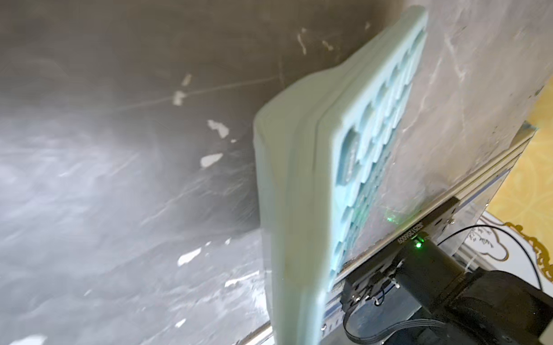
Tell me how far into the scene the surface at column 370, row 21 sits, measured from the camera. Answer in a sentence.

Relative to the camera, the surface at column 370, row 21 sits at a depth of 14.5 centimeters.

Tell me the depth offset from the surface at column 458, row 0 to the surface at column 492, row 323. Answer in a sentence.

In this image, the surface at column 492, row 323 is behind the surface at column 458, row 0 by roughly 7.9 centimeters.

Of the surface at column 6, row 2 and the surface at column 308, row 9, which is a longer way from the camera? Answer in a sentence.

Of the surface at column 6, row 2 and the surface at column 308, row 9, the camera is farther from the surface at column 308, row 9.

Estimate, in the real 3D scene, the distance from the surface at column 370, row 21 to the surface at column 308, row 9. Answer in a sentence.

Measured point to point, the surface at column 370, row 21 and the surface at column 308, row 9 are 3.9 centimeters apart.

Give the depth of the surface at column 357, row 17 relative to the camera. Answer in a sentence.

The surface at column 357, row 17 sits 13.9 centimeters from the camera.

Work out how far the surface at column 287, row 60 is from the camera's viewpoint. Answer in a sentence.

The distance between the lens and the surface at column 287, row 60 is 12.9 centimeters.

